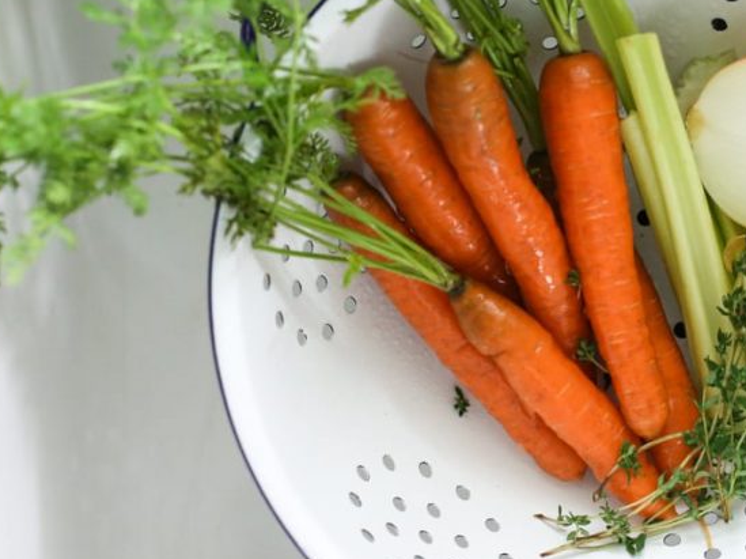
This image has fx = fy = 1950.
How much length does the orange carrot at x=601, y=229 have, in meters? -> approximately 0.14 m
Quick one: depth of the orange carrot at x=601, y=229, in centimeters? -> approximately 71 cm
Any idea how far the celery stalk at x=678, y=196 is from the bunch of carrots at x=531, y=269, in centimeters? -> approximately 6 cm
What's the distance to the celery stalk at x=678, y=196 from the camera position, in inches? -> approximately 28 in
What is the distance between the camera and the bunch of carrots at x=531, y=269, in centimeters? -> approximately 71 cm
